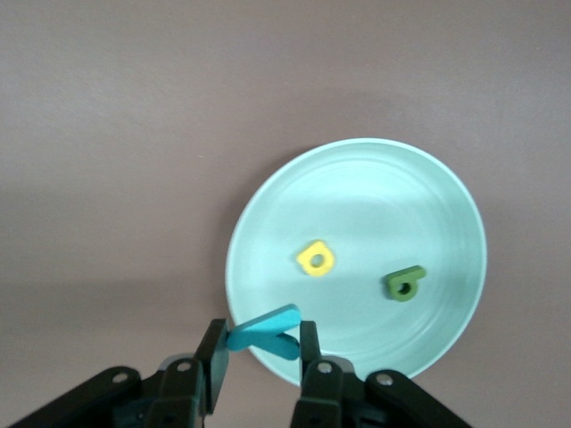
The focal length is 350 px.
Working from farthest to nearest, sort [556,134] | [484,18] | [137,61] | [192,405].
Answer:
1. [556,134]
2. [484,18]
3. [137,61]
4. [192,405]

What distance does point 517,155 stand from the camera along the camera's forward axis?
0.282m

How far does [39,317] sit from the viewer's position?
25.7cm

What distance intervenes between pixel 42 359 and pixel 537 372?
428 millimetres

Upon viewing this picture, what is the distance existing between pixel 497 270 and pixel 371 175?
5.78 inches

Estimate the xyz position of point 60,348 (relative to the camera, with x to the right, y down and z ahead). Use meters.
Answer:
(-0.175, 0.102, 0.263)

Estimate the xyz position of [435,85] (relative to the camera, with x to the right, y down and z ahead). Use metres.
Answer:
(0.114, -0.100, 0.264)

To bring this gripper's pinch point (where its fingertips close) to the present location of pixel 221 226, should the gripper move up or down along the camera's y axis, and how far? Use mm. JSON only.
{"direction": "up", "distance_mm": 51}

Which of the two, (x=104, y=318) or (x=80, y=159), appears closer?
(x=80, y=159)

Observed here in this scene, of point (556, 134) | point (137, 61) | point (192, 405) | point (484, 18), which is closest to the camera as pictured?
point (192, 405)

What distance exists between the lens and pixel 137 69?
0.777ft

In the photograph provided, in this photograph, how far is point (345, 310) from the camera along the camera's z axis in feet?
0.924

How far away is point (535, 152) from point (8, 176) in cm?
40.4

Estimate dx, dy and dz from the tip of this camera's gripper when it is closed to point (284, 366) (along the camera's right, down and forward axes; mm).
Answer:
(8, 58, 103)

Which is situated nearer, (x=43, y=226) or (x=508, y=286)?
(x=43, y=226)

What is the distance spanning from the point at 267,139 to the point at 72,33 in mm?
147

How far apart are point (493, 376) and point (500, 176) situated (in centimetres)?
18.4

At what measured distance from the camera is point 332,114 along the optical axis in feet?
0.848

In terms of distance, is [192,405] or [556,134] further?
[556,134]

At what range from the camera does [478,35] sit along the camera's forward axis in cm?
26.2

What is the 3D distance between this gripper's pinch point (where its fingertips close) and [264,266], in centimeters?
10.1

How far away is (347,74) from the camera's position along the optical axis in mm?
255

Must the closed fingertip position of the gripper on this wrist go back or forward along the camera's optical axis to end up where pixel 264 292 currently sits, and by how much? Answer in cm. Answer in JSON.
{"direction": "forward", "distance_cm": 10.1}

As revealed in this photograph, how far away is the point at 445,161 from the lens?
276 millimetres

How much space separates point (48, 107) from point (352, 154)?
214mm

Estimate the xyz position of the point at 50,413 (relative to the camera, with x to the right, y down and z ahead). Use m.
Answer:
(-0.066, 0.055, 0.095)

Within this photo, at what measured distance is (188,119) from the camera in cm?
24.6
